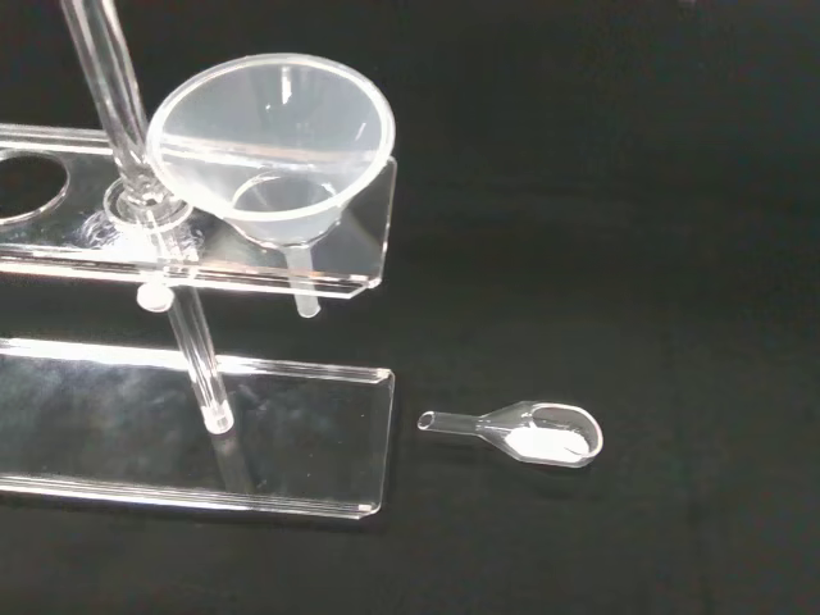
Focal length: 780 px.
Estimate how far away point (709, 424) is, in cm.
47.7
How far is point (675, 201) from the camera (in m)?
0.601
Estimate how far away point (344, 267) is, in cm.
30.2
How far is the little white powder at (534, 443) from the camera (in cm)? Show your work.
Actual span ~ 4.8 cm
Endpoints: (505, 441), (588, 447)
Apparent span = sqrt((588 - 505)**2 + (447 - 441)**2) = 83 px
Depth = focal length * actual span / apparent span = 780 * 4.8 / 83 = 45.1 cm
